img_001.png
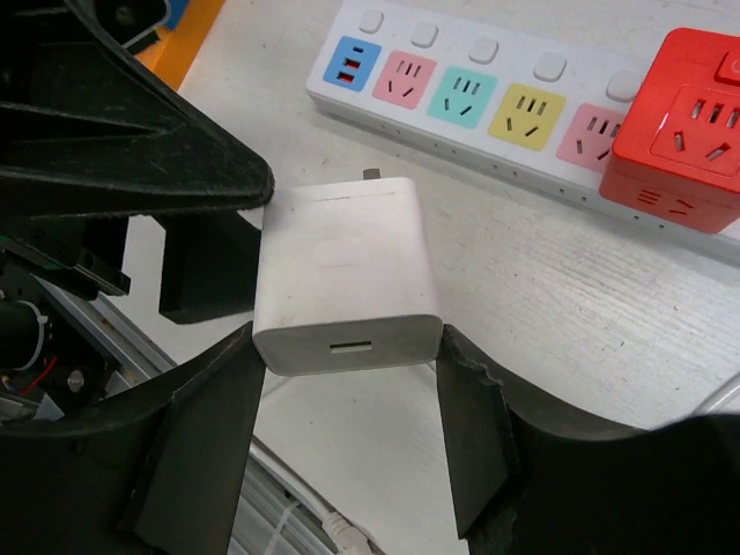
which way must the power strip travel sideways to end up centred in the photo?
left
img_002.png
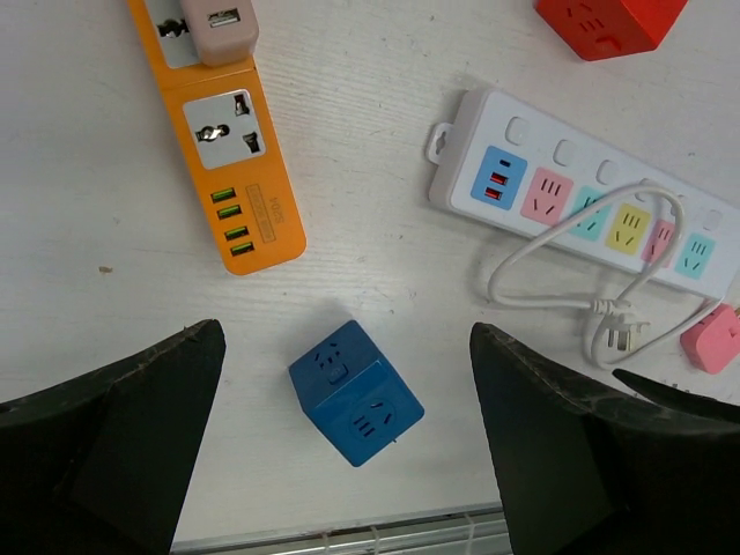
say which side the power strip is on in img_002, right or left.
left
